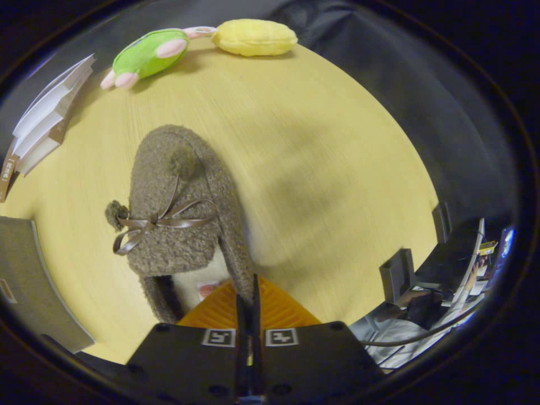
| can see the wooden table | 1 |
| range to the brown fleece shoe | 109 mm |
